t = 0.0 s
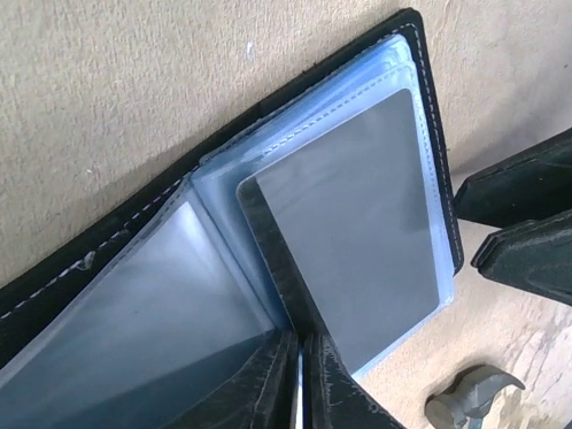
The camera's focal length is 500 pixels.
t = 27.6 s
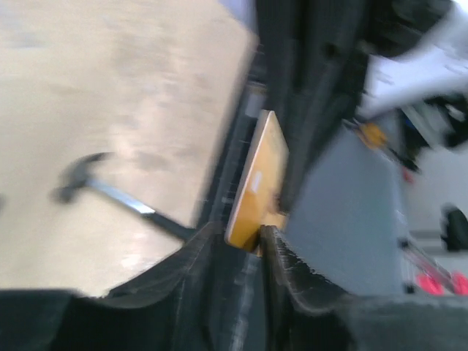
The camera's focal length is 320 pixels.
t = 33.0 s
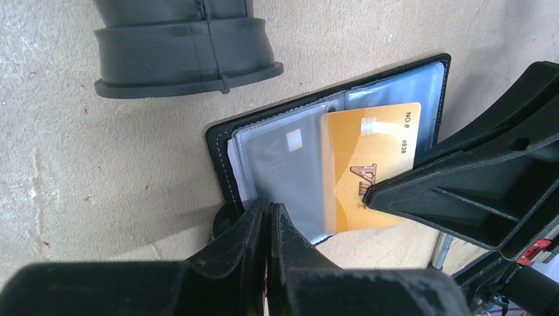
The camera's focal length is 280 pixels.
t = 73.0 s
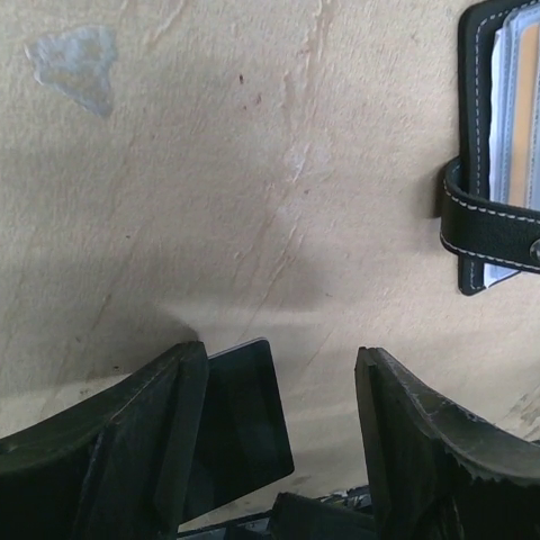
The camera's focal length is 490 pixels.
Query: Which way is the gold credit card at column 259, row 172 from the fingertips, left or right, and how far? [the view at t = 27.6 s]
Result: Right: 0.3 in.
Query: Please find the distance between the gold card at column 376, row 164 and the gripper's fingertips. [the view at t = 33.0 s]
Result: 2.6 in.
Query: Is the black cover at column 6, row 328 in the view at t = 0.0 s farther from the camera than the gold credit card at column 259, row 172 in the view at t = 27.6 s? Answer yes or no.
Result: No.
